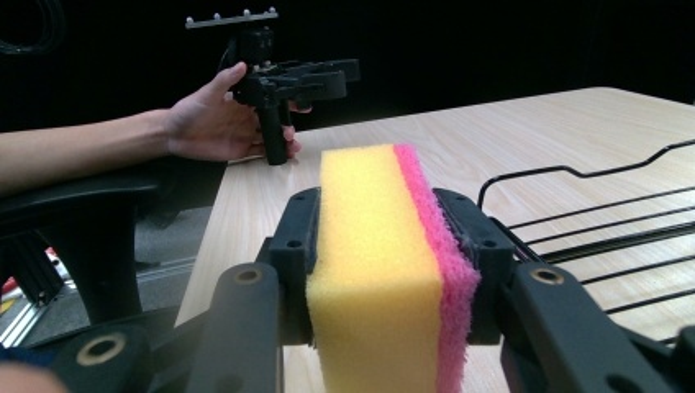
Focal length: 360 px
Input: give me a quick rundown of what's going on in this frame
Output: A black gripper in the foreground is holding a yellow and pink sponge over a light wood table. A black wire rack is on the right. At the far left, a person's hand is holding another black gripper-like device with a row of small balls on top.
Input: What distance is the rack located at (589, 221) from the camera at? Don't use digits.
Output: Twenty-six centimetres.
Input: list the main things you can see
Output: sponge, black gripper jaws, wire rack, table, person's arm and hand, second handheld device, chair armrest
Input: If I'm looking through this camera, how far away is the spot at pixel (207, 189)? Don't use digits.
Output: One hundred thirty-nine centimetres.
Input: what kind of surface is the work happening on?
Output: It's a light wood-grain tabletop with a dark background behind it.
